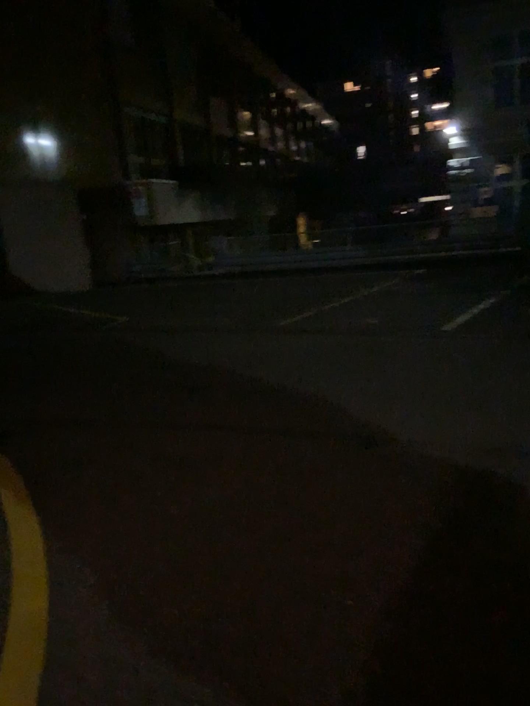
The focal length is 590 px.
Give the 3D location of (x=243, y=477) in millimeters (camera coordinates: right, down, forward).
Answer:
(-128, 811, 3619)

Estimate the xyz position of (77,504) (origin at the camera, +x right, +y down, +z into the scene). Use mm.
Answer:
(-1071, 917, 3383)

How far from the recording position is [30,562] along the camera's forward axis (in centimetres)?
278

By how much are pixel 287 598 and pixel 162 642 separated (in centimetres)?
52

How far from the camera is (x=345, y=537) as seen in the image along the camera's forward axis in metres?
2.83

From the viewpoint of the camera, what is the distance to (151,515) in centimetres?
318

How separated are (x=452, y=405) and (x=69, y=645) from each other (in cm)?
336

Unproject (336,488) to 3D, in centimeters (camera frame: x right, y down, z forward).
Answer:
(42, 82, 338)

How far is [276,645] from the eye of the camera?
2129mm

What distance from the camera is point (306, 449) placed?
4008 mm

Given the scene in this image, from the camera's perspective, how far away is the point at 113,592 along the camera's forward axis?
2.50 m

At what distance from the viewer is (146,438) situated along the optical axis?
450 centimetres

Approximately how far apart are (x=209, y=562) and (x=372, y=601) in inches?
30.1

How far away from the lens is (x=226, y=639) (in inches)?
85.5

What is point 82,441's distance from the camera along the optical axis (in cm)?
455
